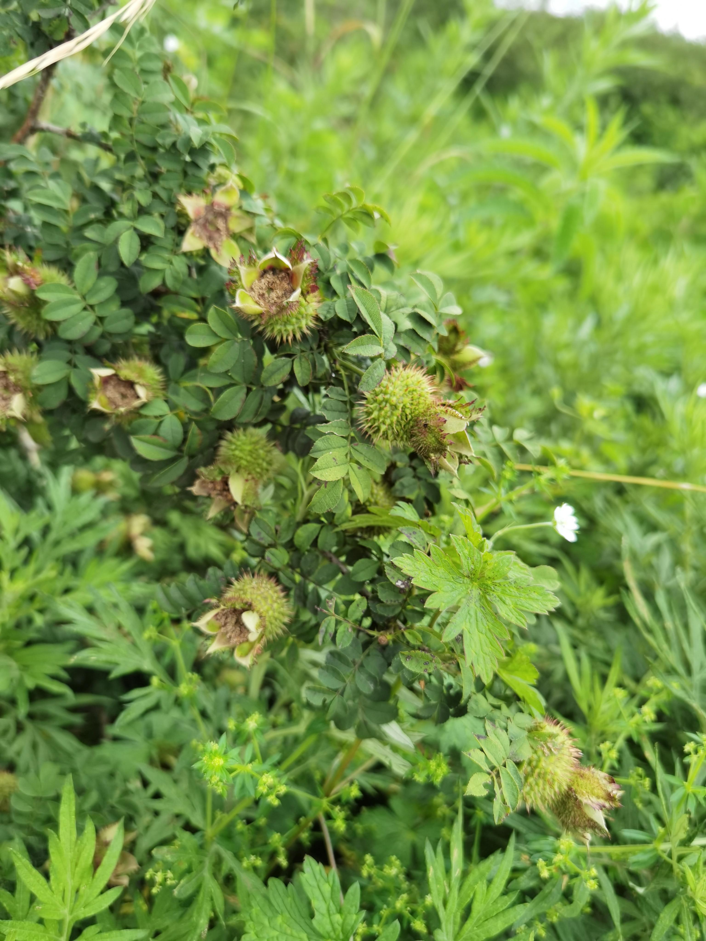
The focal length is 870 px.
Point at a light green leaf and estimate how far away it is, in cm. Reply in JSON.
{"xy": [368, 309], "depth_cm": 29.5}
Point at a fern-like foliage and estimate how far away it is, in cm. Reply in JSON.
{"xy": [478, 592], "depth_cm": 28.4}
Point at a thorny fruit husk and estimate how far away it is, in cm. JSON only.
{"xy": [419, 419], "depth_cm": 29.6}
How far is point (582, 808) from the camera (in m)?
0.30
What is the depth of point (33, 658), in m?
0.38
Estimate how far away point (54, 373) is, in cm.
32.5
